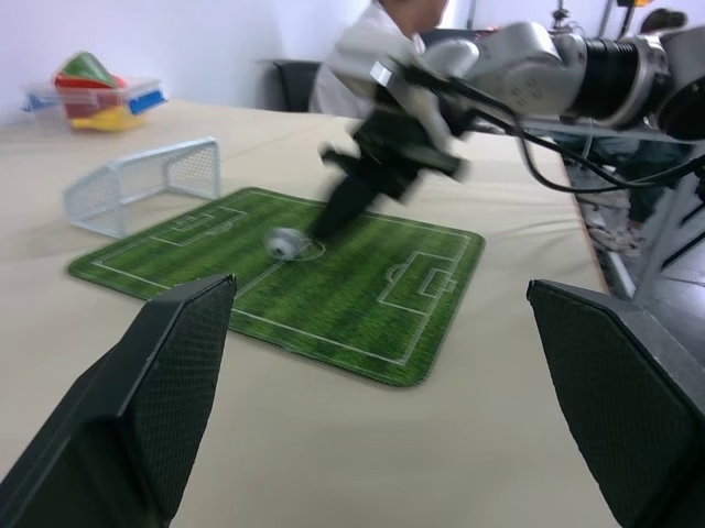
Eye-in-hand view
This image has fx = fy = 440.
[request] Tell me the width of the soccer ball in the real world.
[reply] roughly 2.4 centimetres
